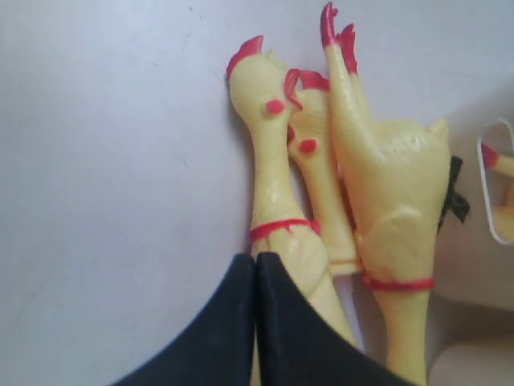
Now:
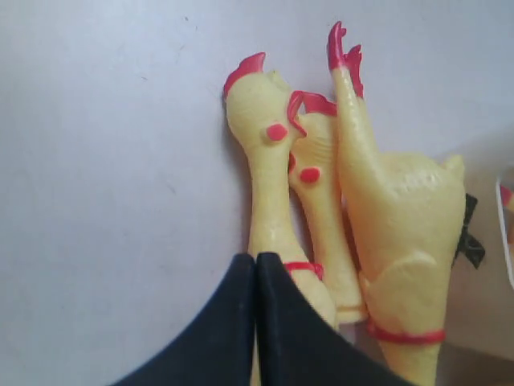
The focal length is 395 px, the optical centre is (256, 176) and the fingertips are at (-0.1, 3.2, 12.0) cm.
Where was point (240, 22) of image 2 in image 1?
[240, 9]
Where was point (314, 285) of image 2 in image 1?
[310, 237]
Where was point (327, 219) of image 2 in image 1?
[324, 184]
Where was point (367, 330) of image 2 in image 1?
[362, 281]
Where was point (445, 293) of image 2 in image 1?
[432, 245]
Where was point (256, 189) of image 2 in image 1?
[258, 158]
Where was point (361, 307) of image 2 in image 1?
[356, 261]
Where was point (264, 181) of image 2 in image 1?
[265, 151]
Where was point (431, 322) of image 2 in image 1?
[419, 270]
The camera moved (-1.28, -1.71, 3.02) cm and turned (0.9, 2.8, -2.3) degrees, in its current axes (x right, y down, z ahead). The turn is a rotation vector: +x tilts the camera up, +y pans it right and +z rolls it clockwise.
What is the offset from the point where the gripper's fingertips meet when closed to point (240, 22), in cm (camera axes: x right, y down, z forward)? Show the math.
In image 1: (240, 9)
Lens distortion: small
Corrected for the turn = (240, 9) rotated by (-0.9, -2.8, 2.3) degrees = (227, 15)
Shift in x = 227 - 240 = -13 px
Pixels from centre = 227 - 256 = -29 px
Depth = (focal length × move right - pixels from centre × move ahead) / shift = (395 × (-1.28) - (-29) × 3.02) / (-13) = (-505.6 - (-87.58)) / (-13) = -418.02 / (-13) = 32.2 cm
Right of the camera = (x - centre x) × depth / focal length = (240 - 256) × 32.2 / 395 = -1.3 cm
Down from the camera = (y - centre y) × depth / focal length = (22 - 176) × 32.2 / 395 = -12.6 cm
Offset = (right, down, depth) - fingertips = (-1.3, -12.6, 32.2) - (-0.1, 3.2, 12.0) = (-1.2, -15.8, 20.2) cm
Between the fingers? no
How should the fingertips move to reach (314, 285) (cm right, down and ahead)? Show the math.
In image 1: (310, 237)
Lens distortion: small
Corrected for the turn = (310, 237) rotated by (-0.9, -2.8, 2.3) degrees = (288, 245)
Shift in y = 245 - 285 = -40 px
Pixels from centre = 245 - 176 = 69 px
Depth = (focal length × move down - pixels from centre × move ahead) / shift = (395 × (-1.71) - 69 × 3.02) / (-40) = (-675.45 - 208.38) / (-40) = -883.83 / (-40) = 22.1 cm
Right of the camera = (x - centre x) × depth / focal length = (314 - 256) × 22.1 / 395 = 3.2 cm
Down from the camera = (y - centre y) × depth / focal length = (285 - 176) × 22.1 / 395 = 6.1 cm
Offset = (right, down, depth) - fingertips = (3.2, 6.1, 22.1) - (-0.1, 3.2, 12.0) = (3.3, 2.9, 10.1) cm
Between the fingers? no
